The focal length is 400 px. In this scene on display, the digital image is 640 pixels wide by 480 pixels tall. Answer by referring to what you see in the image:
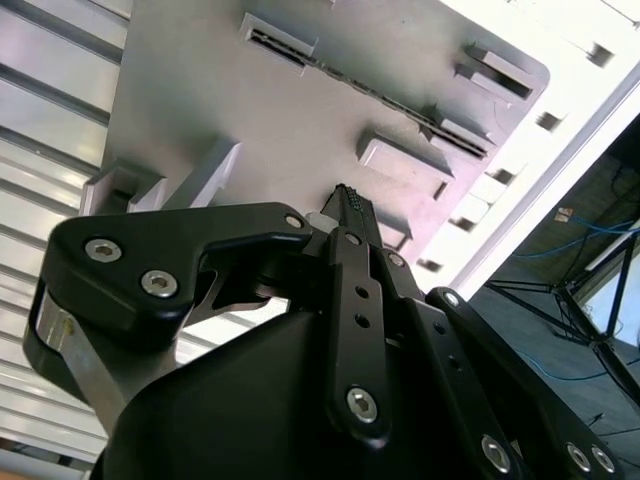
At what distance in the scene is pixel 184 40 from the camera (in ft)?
0.692

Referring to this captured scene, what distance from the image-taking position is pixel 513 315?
140.0 centimetres

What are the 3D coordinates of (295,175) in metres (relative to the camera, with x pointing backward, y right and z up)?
(-0.249, -0.015, 0.038)

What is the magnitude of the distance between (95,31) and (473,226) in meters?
0.259

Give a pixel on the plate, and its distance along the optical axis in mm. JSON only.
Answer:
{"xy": [250, 120], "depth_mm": 232}

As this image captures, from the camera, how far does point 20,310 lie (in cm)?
33.1

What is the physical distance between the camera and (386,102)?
8.58 inches

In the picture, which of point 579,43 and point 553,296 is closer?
point 579,43

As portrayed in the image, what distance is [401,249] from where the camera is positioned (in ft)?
0.852

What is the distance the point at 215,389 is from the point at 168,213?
4.8 cm

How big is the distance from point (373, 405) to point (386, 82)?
19.0 cm

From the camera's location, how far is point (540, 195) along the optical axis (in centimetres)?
25.6

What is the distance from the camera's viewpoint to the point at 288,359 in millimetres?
77

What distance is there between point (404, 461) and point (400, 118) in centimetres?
19.6

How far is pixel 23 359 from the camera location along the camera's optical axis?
0.362m

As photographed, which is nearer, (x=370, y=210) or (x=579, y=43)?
(x=370, y=210)

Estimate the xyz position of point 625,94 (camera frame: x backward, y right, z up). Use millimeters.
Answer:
(-221, 173, 80)

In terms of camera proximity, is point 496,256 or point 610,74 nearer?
point 610,74
